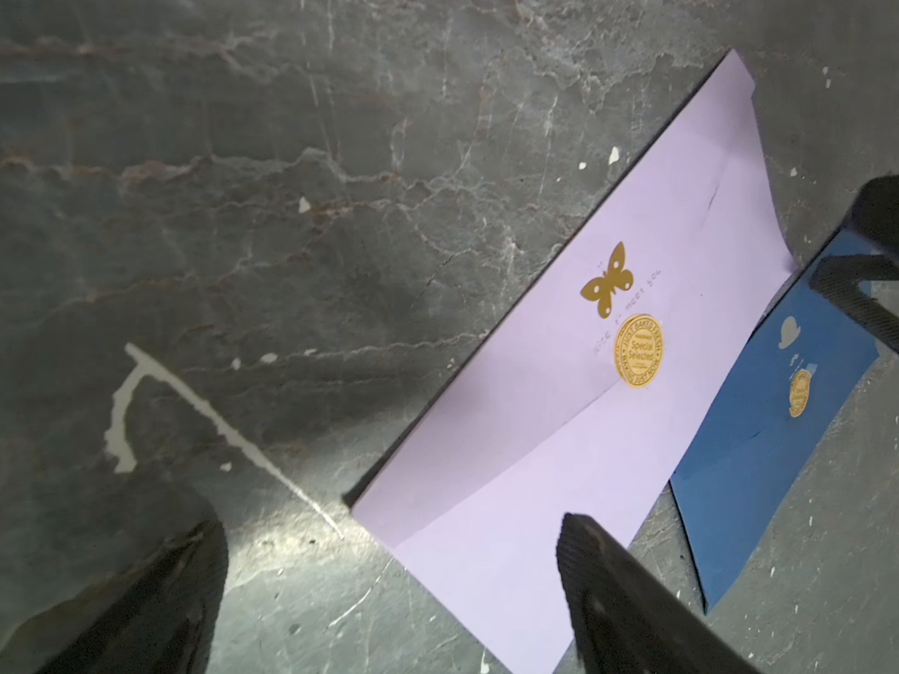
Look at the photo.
Question: Suppose the round gold seal @ (639, 338) gets nudged to the left in the picture; would it end up more centred?
Answer: yes

Question: Starting from the middle of the photo, should the arm slide right or left to avoid the blue envelope @ (809, 354)?
Answer: left

Question: If I poke the right side of the blue envelope @ (809, 354), as seen in the image, does it move closer to the lilac envelope @ (540, 439)?
Answer: yes

Question: Does the round gold seal @ (639, 338) lie within pixel columns 0 to width / 2?
Answer: no

Question: To keep a napkin apart from the small gold butterfly @ (619, 279), which side of the photo, left or right, should it be placed on?
Answer: left

Question: Is the small gold butterfly @ (619, 279) closer to the right or left edge of the photo?
Answer: right

